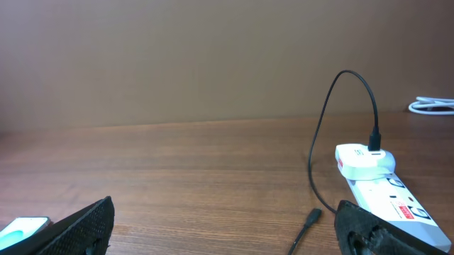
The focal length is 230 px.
What's the distance between the gripper's fingertips and the phone near <24, 226>, in m? Tell me briefly.
About 0.430 m.
